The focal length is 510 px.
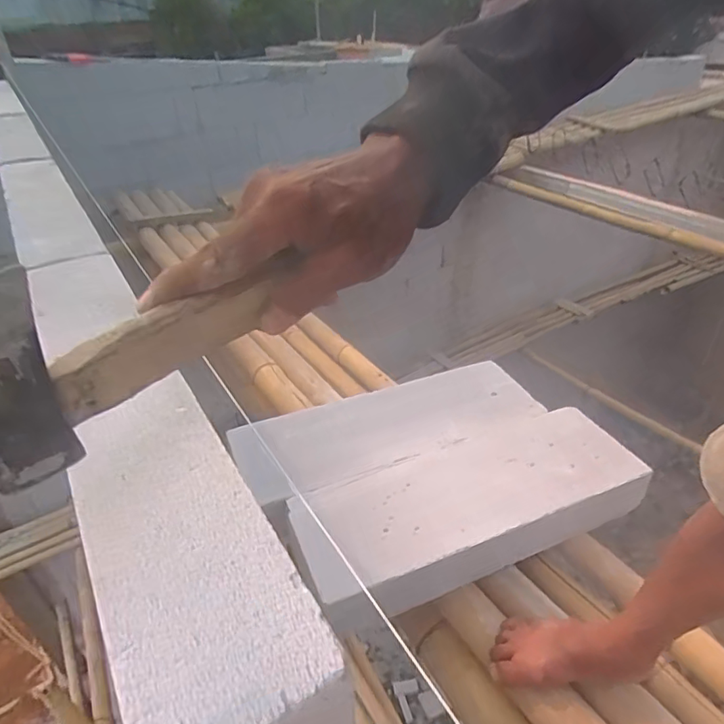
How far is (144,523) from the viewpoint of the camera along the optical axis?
0.312 meters

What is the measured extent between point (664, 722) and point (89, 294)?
861mm

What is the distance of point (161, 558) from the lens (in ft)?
0.953

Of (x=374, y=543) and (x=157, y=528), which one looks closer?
(x=157, y=528)

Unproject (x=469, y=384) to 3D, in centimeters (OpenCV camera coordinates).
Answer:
(22.3, 4.6, 106.7)

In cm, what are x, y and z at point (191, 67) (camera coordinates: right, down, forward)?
(-71.7, -123.9, 216.5)

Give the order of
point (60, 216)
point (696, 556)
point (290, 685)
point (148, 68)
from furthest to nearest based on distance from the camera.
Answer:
point (148, 68)
point (60, 216)
point (696, 556)
point (290, 685)

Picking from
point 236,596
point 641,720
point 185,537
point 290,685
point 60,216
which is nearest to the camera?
point 290,685

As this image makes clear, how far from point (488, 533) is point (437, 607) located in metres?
0.178

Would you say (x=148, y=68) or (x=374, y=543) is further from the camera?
(x=148, y=68)

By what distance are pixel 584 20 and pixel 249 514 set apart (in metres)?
0.342

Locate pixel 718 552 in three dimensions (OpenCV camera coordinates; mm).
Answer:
(355, 189, 513)

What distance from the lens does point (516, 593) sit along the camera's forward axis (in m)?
0.795

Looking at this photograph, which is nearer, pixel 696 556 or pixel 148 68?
pixel 696 556

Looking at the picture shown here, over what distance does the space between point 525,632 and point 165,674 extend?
604mm

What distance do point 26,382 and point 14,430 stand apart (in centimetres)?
2.2

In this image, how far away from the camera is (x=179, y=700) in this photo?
23.2 cm

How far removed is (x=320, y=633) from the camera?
25.5cm

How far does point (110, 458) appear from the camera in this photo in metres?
0.352

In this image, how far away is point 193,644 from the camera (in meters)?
0.252

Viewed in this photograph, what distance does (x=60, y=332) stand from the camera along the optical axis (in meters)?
0.495

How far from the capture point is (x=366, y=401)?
39.75 inches

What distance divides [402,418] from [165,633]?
0.742m
